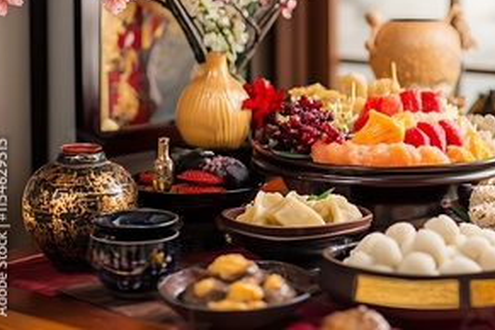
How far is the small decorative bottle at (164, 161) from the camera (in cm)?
247.5
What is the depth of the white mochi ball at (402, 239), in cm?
203.7
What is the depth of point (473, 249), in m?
2.008
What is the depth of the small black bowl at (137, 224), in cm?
216.6
